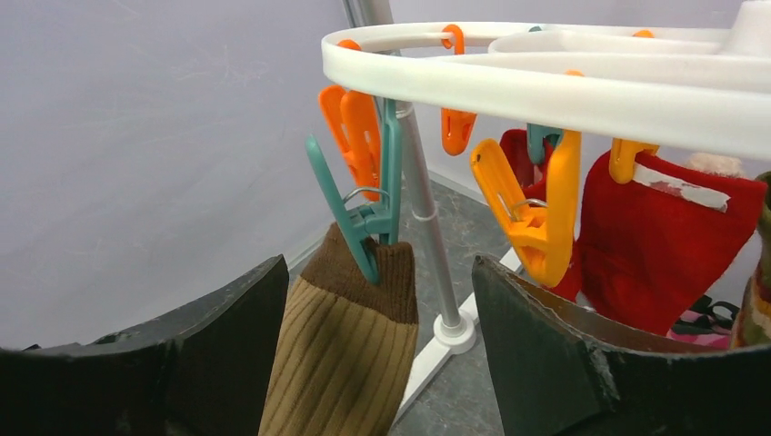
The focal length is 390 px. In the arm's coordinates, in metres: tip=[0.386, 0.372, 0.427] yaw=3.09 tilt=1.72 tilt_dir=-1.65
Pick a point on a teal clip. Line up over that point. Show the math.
Teal clip: at (370, 218)
Going straight down, the gripper lands at: (382, 273)
Error right in the picture ≈ -0.001 m
Error up in the picture ≈ 0.016 m
Picture right, in the arm's axes = (cos(yaw), sin(yaw)) = (cos(3.09), sin(3.09)) = (-0.999, 0.052)
Picture up, in the arm's axes = (-sin(yaw), cos(yaw)) = (-0.052, -0.999)
Move = error right * picture right + error up * picture up = -0.001 * (-0.999, 0.052) + 0.016 * (-0.052, -0.999) = (0.000, -0.016) m
New position = tip + move = (0.386, 0.372) + (0.000, -0.016) = (0.386, 0.356) m
Distance to move = sqrt(0.000^2 + (-0.016)^2) = 0.016 m
Already lined up (within 0.02 m)? 0.016 < 0.02, so yes
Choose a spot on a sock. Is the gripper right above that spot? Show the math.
Sock: at (349, 327)
Going straight down, the gripper lands at: (382, 273)
Error right in the picture ≈ -0.016 m
Error up in the picture ≈ -0.014 m
Picture right, in the arm's axes = (cos(yaw), sin(yaw)) = (cos(3.09), sin(3.09)) = (-0.999, 0.052)
Picture up, in the arm's axes = (-sin(yaw), cos(yaw)) = (-0.052, -0.999)
Move = error right * picture right + error up * picture up = -0.016 * (-0.999, 0.052) + (-0.014) * (-0.052, -0.999) = (0.017, 0.013) m
New position = tip + move = (0.386, 0.372) + (0.017, 0.013) = (0.403, 0.385) m
Distance to move = sqrt(0.017^2 + 0.013^2) = 0.021 m
Lined up (within 0.02 m)? 0.021 >= 0.02, so no
